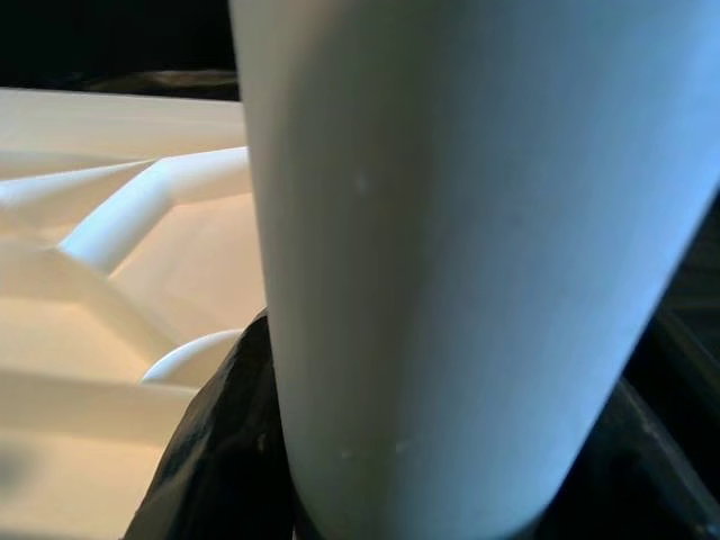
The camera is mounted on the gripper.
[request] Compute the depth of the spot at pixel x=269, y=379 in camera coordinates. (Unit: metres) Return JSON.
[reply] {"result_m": 0.063}
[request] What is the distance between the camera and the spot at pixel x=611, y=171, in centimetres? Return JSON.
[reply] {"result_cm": 4.4}
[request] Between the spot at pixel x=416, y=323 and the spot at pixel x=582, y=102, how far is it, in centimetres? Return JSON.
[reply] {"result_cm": 2.8}
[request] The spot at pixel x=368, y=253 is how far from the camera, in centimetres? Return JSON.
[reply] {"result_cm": 4.9}
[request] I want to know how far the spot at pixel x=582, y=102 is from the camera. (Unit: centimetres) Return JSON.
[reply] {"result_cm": 4.1}
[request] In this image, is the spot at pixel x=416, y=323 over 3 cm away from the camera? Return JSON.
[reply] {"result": true}
